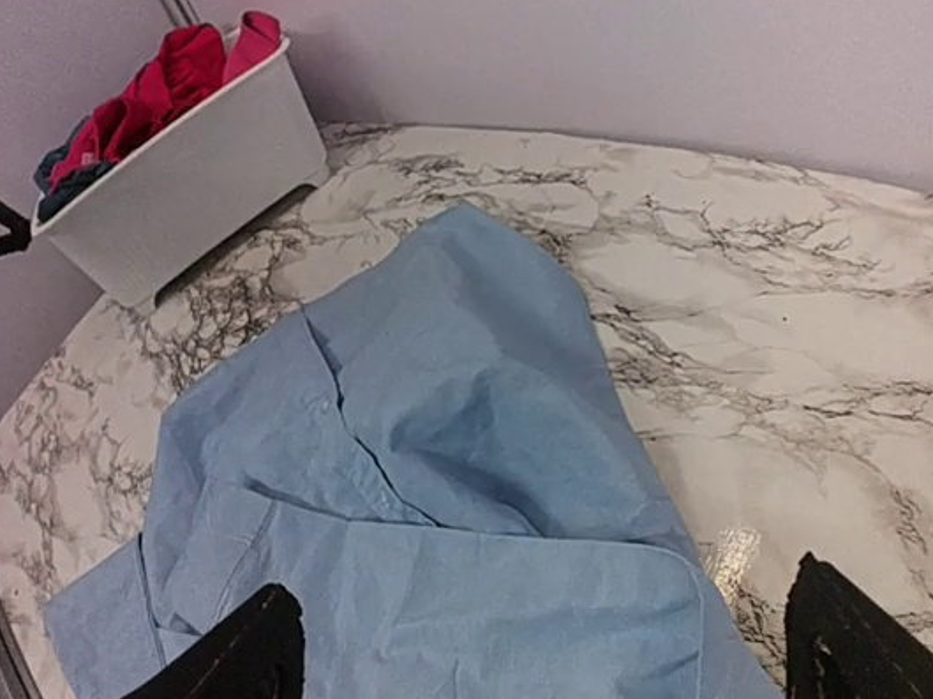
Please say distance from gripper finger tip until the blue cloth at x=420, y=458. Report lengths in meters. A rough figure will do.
0.23 meters.
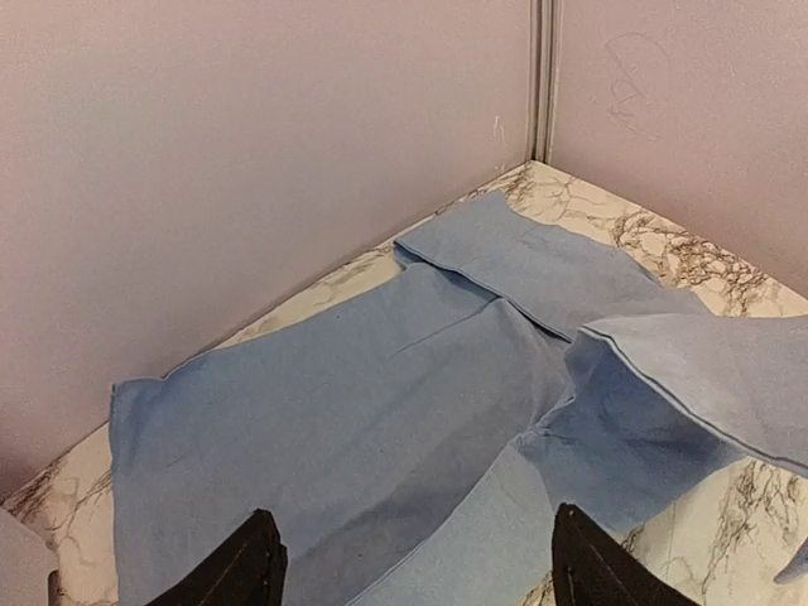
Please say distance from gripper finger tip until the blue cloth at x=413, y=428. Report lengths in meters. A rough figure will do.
0.27 meters.
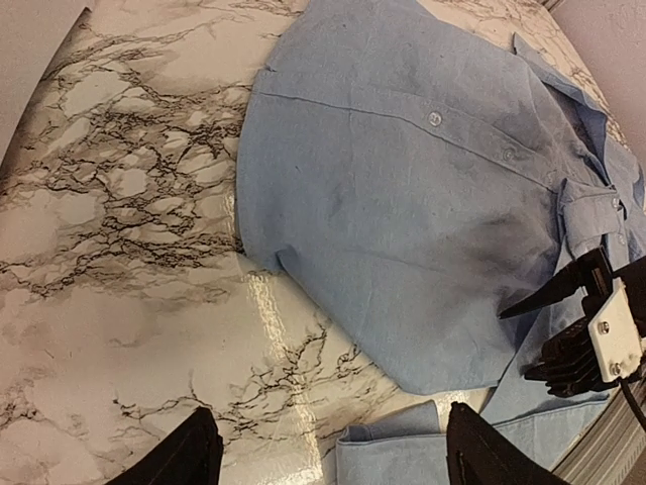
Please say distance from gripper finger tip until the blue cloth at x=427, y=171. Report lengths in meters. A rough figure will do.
0.21 meters.
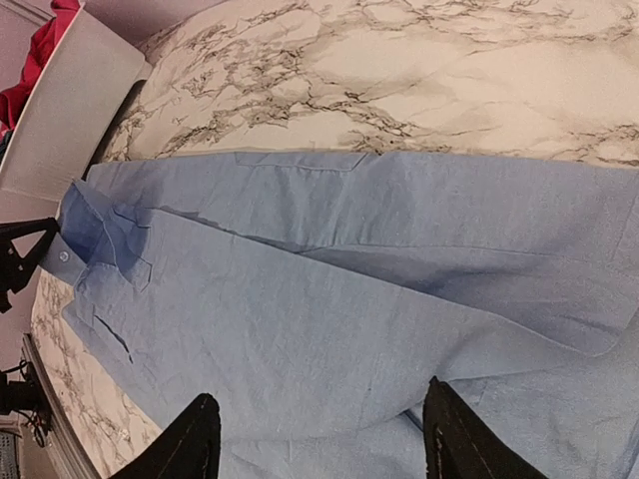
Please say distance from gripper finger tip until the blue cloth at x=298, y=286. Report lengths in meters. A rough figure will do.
0.13 meters.
